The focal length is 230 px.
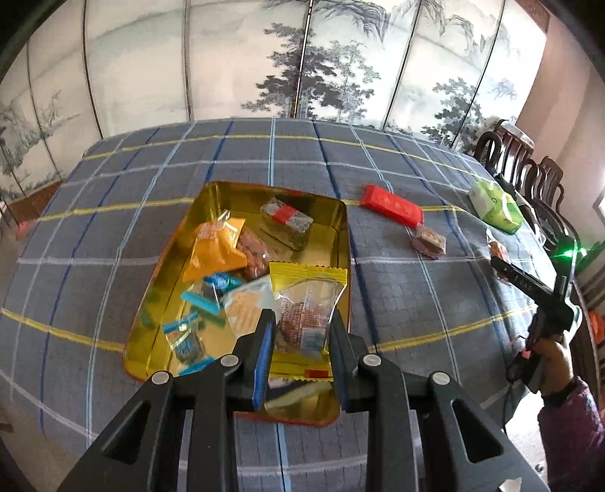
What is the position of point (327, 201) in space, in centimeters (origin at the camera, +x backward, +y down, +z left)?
(-27.4, -6.8, -3.1)

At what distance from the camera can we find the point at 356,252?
0.963 ft

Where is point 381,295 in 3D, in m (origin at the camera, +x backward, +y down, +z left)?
(-0.260, 0.045, -0.093)

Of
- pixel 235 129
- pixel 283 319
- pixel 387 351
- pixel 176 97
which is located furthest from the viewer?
pixel 176 97

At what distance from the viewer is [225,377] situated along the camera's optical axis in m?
0.067

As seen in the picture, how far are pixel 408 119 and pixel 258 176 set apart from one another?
1120 mm

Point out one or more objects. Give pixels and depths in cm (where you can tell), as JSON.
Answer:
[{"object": "round brown cake", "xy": [307, 310], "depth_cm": 10.7}, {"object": "painted folding screen", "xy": [303, 61], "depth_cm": 71.3}, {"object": "open gold tin", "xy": [342, 235]}]

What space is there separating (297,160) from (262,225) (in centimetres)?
19.3

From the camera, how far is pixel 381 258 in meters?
0.293

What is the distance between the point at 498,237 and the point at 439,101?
1033 mm

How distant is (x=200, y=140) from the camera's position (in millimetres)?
429

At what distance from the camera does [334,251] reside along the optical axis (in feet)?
0.939

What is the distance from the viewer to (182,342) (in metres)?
0.181

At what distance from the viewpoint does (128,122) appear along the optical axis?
74.9 centimetres

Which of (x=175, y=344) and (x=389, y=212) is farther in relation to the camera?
(x=389, y=212)

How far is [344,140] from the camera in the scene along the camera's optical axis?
493mm

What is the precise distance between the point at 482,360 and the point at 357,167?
1.294 ft

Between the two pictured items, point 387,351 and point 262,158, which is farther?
point 262,158
